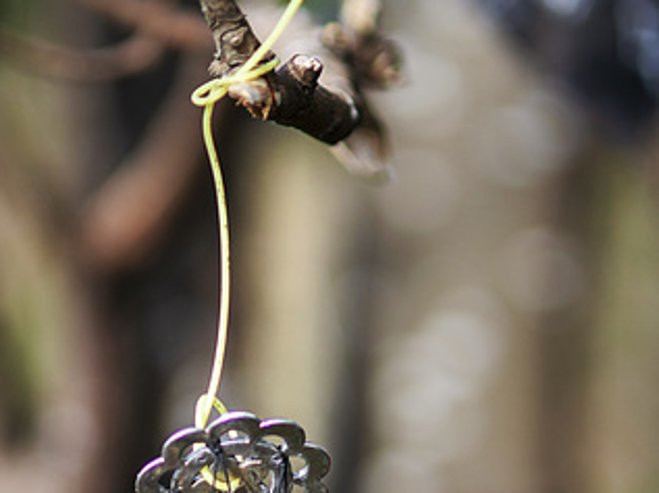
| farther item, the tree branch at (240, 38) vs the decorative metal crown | decorative metal crown |
